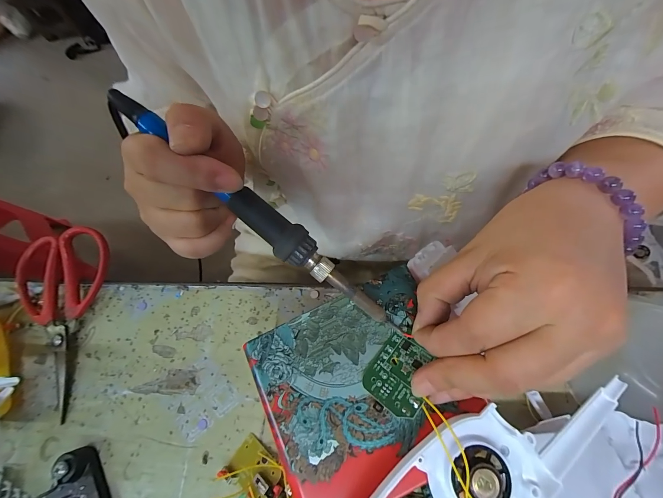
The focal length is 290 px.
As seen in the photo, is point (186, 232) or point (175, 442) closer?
point (186, 232)

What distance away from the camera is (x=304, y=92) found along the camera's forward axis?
0.608ft

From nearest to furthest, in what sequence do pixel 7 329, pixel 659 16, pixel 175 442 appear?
pixel 659 16 → pixel 175 442 → pixel 7 329

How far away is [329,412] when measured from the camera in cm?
16.5

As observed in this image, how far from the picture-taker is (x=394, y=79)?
0.18 m

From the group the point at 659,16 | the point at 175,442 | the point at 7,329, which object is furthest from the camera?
the point at 7,329

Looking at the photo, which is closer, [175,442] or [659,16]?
[659,16]

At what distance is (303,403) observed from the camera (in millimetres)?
168

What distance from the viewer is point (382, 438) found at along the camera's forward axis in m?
0.16

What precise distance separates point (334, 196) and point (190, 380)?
21.3 centimetres

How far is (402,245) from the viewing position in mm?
305

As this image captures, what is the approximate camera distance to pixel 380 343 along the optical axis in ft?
0.58

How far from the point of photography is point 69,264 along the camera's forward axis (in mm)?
315

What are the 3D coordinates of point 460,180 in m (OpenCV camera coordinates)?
(0.096, -0.051, 0.219)

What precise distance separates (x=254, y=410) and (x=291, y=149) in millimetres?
220

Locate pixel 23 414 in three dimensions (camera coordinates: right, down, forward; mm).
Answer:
(-291, 157, 282)

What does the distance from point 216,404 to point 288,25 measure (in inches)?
11.46

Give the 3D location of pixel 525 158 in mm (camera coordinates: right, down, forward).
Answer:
(139, -64, 210)

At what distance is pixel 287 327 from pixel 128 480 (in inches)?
8.43

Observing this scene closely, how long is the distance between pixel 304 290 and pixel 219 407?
12.6 cm

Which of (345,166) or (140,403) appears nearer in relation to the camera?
(345,166)

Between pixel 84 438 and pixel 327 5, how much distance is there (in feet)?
1.26

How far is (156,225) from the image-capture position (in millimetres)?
182
